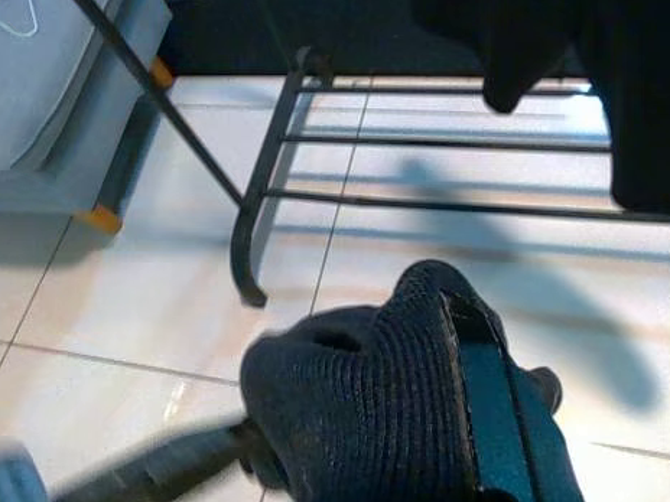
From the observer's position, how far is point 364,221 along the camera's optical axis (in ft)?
3.305

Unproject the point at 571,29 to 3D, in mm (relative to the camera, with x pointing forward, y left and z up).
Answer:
(449, -191, 180)

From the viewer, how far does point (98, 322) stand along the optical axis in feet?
3.540

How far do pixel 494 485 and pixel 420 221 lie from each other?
92.5 centimetres

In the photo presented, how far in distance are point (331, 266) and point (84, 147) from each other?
1.460ft

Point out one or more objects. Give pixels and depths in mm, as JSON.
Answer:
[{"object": "dark cloth", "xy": [364, 427], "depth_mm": 73}, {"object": "grey cushioned seat", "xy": [19, 80], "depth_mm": 860}]

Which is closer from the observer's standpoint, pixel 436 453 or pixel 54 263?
pixel 436 453

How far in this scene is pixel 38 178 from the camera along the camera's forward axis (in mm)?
905

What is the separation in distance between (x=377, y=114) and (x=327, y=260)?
307 mm

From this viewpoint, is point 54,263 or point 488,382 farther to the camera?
point 54,263

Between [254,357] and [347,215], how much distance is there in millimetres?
914

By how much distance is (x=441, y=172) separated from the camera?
1006 millimetres

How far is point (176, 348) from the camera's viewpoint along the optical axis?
3.325ft

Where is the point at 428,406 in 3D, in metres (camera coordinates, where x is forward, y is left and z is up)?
(0.069, -0.011, -0.018)

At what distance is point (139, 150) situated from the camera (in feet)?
4.050

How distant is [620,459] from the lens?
755 millimetres

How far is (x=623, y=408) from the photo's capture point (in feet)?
2.551

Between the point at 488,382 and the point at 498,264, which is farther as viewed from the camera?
the point at 498,264
